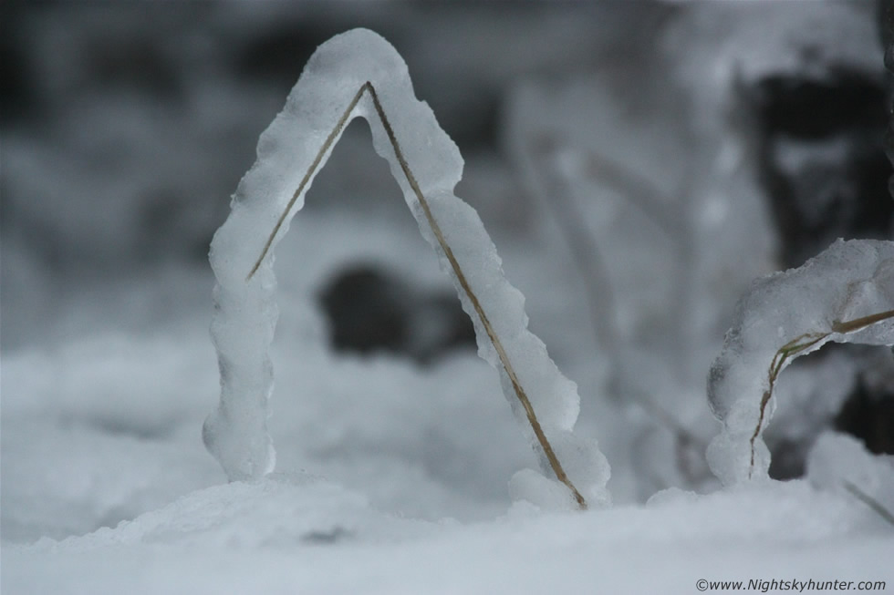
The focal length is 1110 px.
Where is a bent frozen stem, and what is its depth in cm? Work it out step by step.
Location: (446, 252)
Opposite edges: (333, 128), (585, 507)
Apparent size = √((585 - 333)² + (507 - 128)²) = 455 px
Actual size ≈ 12.0 cm
Depth = focal length · actual size / apparent size = 1110 · 12.0 / 455 = 29.3 cm
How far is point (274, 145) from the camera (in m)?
0.29
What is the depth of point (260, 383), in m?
0.30
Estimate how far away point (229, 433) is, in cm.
30.0
